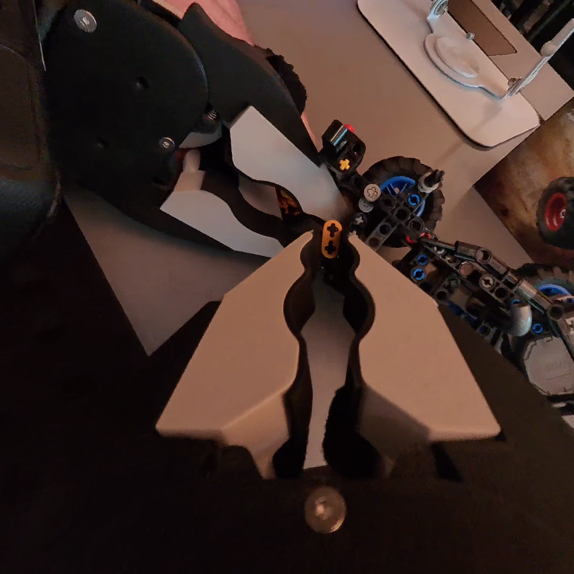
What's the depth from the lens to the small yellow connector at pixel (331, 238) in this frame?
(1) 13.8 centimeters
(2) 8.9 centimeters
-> (1)
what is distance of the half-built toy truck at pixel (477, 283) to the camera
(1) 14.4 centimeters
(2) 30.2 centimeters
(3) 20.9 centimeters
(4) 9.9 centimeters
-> (1)
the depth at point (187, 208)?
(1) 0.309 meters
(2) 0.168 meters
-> (2)
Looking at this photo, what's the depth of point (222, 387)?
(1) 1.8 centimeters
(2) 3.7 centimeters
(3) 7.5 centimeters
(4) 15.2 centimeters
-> (3)
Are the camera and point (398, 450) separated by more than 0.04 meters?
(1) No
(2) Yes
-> (2)
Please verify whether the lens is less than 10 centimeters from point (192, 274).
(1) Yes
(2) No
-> (2)
